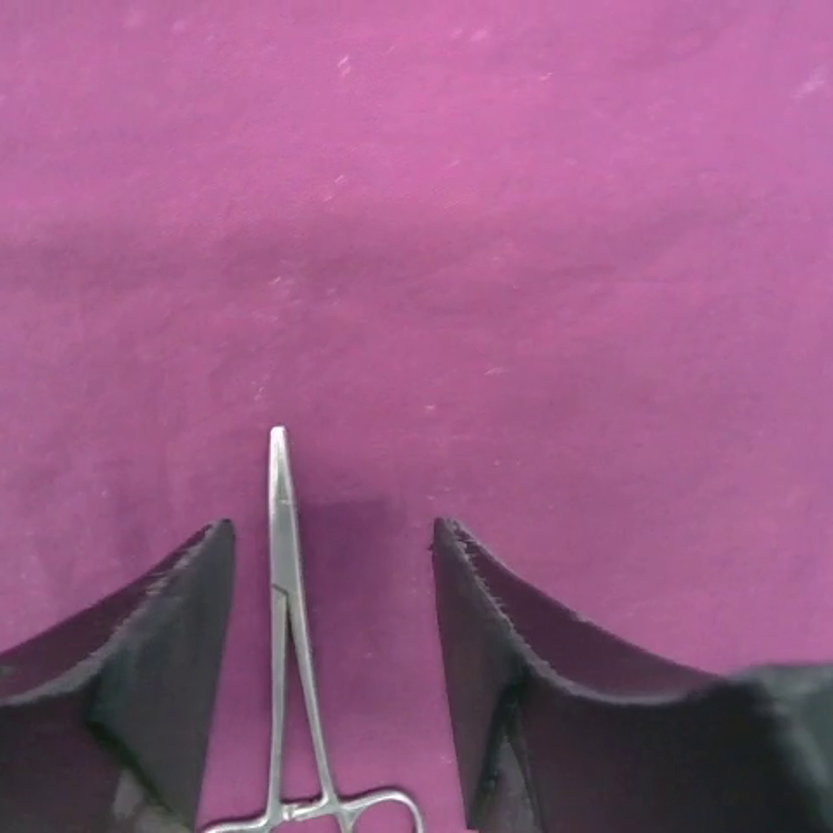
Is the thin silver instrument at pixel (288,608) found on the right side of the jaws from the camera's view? no
